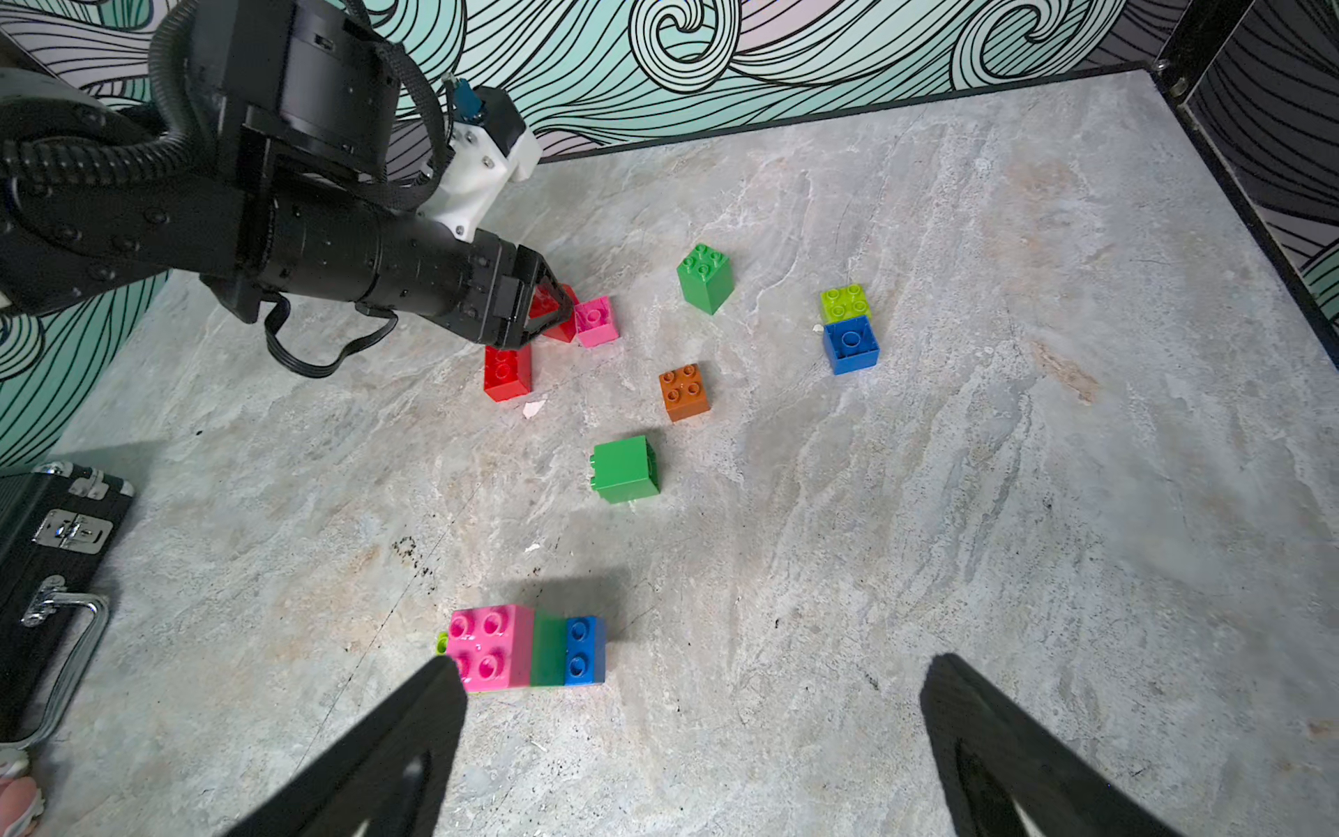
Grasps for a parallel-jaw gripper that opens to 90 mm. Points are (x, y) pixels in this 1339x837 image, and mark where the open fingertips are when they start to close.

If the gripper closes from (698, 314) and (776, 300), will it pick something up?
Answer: No

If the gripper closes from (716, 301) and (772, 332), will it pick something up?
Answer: No

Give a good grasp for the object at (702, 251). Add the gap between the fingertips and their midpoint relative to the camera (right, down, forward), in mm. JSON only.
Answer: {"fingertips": [[669, 292], [743, 278]], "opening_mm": 66, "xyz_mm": [22, -107, 421]}

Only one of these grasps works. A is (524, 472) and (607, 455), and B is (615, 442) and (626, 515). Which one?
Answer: B

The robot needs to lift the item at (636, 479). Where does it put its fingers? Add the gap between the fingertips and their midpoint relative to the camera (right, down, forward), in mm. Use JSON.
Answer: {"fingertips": [[596, 509], [660, 448]], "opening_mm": 64, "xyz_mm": [-39, 45, 351]}

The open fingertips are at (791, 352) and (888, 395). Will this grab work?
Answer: No

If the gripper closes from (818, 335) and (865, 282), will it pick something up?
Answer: No

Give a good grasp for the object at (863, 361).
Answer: [[807, 339], [882, 331]]

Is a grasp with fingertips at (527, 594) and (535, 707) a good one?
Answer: Yes

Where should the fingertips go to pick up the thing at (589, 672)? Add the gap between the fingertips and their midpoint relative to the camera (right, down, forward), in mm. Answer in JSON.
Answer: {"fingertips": [[523, 720], [529, 589]], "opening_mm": 54, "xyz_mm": [-76, 108, 228]}

